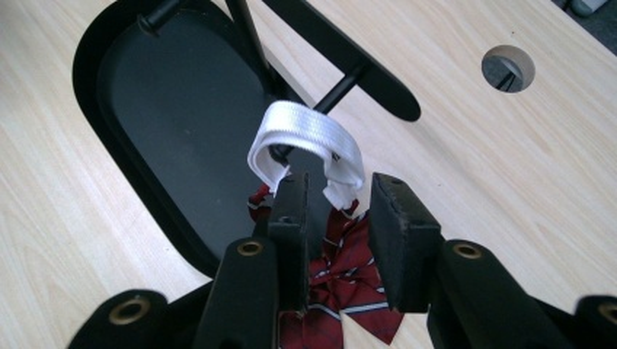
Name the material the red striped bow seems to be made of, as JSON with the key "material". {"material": "fabric"}
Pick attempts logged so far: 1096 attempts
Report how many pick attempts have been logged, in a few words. 1096 attempts
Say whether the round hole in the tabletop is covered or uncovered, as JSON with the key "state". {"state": "uncovered"}
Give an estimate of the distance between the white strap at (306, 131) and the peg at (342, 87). Around 2.0 cm, point to point.
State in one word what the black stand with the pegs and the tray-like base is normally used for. Storage
